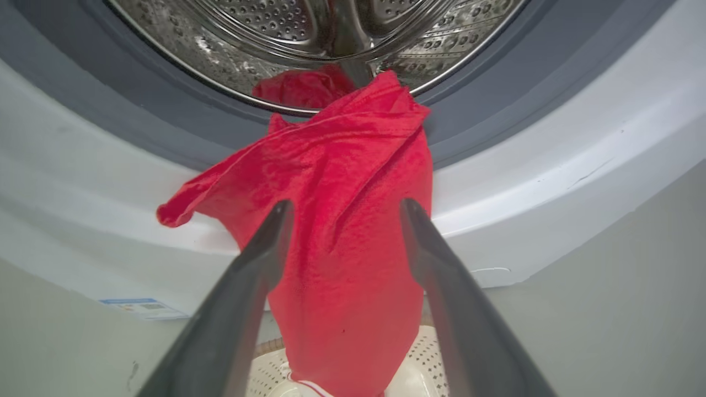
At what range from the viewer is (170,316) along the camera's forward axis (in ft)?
1.288

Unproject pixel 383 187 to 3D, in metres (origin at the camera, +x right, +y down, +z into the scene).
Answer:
(0.021, -0.004, 0.191)

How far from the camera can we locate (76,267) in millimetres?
243

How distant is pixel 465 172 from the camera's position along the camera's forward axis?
0.722ft

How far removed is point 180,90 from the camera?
19.4 centimetres

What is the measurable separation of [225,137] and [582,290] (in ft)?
2.022

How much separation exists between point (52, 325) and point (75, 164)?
1.479ft

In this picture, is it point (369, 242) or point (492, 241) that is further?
point (492, 241)

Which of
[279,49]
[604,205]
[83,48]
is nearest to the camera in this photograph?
[83,48]

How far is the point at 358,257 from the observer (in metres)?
0.223

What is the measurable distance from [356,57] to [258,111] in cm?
33.3

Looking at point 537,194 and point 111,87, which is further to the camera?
point 537,194

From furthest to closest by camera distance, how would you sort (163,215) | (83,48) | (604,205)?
(604,205), (163,215), (83,48)

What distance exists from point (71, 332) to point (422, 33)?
75.9 centimetres

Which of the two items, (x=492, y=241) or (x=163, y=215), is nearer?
(x=163, y=215)

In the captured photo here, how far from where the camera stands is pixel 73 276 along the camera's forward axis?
0.259 m

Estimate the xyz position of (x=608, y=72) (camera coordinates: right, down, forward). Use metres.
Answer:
(0.152, -0.072, 0.155)

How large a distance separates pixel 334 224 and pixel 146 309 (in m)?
0.341

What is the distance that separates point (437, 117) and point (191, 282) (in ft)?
0.983

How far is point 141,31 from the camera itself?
18.9 cm

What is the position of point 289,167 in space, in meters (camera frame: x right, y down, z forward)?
(-0.042, -0.017, 0.182)

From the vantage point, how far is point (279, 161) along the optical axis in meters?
0.178

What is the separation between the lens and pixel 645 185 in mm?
222
